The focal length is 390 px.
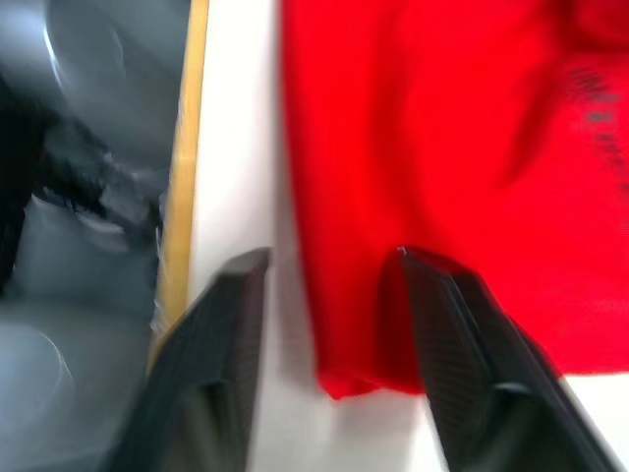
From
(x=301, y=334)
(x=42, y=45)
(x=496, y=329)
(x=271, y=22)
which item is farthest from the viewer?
(x=42, y=45)

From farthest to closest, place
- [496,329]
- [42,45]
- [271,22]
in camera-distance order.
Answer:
[42,45]
[271,22]
[496,329]

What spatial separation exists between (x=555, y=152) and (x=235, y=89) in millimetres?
103

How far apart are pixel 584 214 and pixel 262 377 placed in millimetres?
102

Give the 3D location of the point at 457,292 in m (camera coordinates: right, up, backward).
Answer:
(0.026, -0.011, -0.071)

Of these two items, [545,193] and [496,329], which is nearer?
[496,329]

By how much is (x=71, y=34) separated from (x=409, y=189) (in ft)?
0.87

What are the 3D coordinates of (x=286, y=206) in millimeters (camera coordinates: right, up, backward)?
(-8, 7, -109)

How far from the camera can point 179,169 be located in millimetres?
109

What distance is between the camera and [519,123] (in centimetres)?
12.3

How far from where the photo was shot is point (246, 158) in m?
0.12

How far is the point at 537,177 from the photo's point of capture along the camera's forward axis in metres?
0.11

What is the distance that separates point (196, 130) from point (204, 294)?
0.06 m

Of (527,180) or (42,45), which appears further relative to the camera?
(42,45)

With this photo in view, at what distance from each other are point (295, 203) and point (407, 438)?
6.7cm

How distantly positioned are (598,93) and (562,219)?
0.05 m

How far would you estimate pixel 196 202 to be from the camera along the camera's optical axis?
4.40 inches

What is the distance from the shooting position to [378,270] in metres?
0.10

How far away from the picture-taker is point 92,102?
0.906ft

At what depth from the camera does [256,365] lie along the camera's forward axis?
0.08 meters

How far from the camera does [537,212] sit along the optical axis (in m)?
0.11

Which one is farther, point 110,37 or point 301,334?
point 110,37

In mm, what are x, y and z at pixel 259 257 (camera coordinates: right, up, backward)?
(-12, -5, -84)
